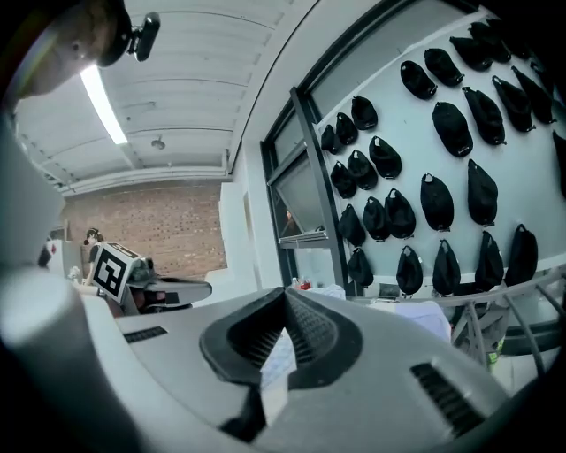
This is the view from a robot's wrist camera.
1. From the surface at (305, 218), how far is the surface at (206, 211) (centimeters)?
Measured in 3D, the distance from the surface at (305, 218) to the surface at (206, 211) is 193 cm.
2. I'd like to know the distance between the surface at (233, 219) and the surface at (327, 103). [centimeters]
A straight line from the surface at (233, 219) to the surface at (327, 103) would be 155 cm long.
3. distance from camera to the surface at (275, 234) (centimeters)?
The surface at (275, 234) has a depth from the camera of 167 cm.
4. Please determine how far apart the surface at (198, 211) and the surface at (195, 241) are. [centimeters]
Measured point to point, the surface at (198, 211) and the surface at (195, 241) are 58 cm apart.
5. Please report the distance between the lens and the surface at (305, 218). [centimeters]
The camera sees the surface at (305, 218) at a depth of 158 cm.
6. What is the distance between the camera and the surface at (195, 241) (centimeters)?
The camera sees the surface at (195, 241) at a depth of 214 cm.
